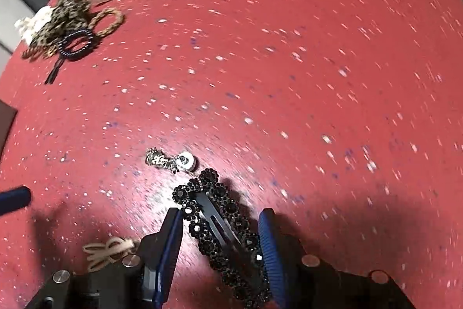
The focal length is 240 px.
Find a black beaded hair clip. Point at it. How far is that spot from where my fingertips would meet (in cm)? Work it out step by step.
Where the fingertips would meet: at (221, 222), depth ≈ 12.9 cm
Black beaded hair clip: at (218, 224), depth ≈ 12.1 cm
Forward = object depth − fingertip depth = 12.1 − 12.9 = -0.8 cm
Right of the fingertips ≈ -0.2 cm
Down from the fingertips ≈ -0.1 cm
Distance = √(forward² + right² + down²) = √((-0.8)² + (-0.2)² + (-0.1)²) = 0.8 cm
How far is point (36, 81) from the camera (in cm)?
24.7
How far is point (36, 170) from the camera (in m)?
0.192
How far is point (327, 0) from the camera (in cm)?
17.5
